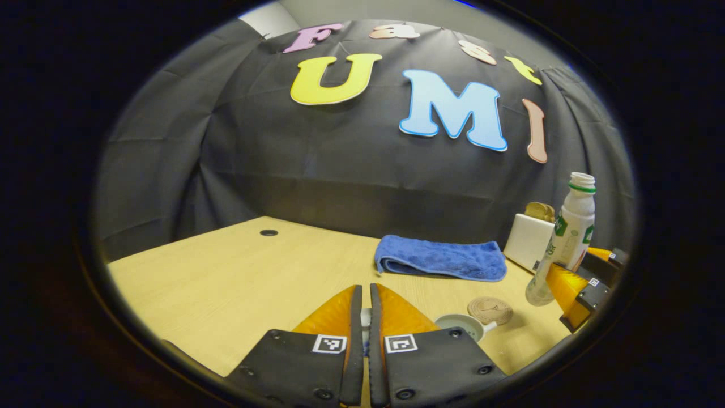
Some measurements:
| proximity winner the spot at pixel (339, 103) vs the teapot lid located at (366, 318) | The teapot lid located at (366, 318) |
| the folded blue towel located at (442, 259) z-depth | 42.5 centimeters |
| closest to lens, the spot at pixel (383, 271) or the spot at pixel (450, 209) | The spot at pixel (383, 271) |
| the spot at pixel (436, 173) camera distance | 59.3 centimeters |
